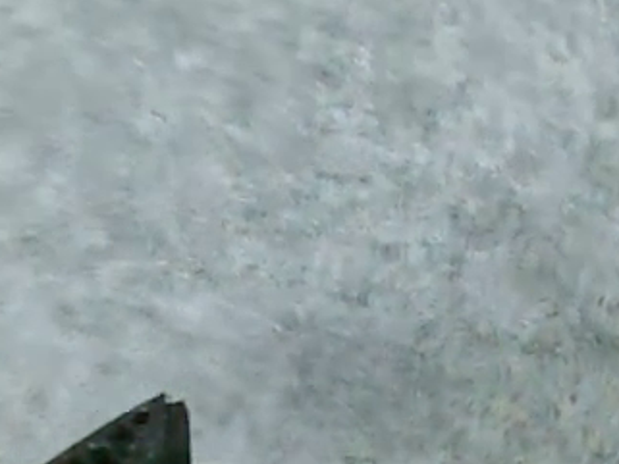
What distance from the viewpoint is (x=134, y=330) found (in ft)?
0.522

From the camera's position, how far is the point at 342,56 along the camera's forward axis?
169 mm

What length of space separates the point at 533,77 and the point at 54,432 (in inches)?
4.44

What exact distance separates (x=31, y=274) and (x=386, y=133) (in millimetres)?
71

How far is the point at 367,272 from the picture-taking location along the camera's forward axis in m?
0.167

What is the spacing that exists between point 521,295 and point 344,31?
2.39 inches

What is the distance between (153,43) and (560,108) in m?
0.079

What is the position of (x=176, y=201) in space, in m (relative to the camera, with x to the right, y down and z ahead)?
(-0.025, -0.006, 0.162)

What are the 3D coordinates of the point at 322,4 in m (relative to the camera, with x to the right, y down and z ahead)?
(0.002, -0.042, 0.169)

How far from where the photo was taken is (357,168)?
16.8cm

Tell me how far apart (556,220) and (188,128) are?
2.87 inches

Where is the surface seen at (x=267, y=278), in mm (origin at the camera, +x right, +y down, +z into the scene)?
(-8, 9, 164)

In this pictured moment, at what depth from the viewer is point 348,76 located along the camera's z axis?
0.169 meters

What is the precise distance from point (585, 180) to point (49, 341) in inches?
4.20

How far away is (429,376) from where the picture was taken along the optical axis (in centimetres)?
16.8

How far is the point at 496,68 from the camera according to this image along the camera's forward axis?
0.572ft

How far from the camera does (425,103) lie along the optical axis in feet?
0.563

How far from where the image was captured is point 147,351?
0.522ft
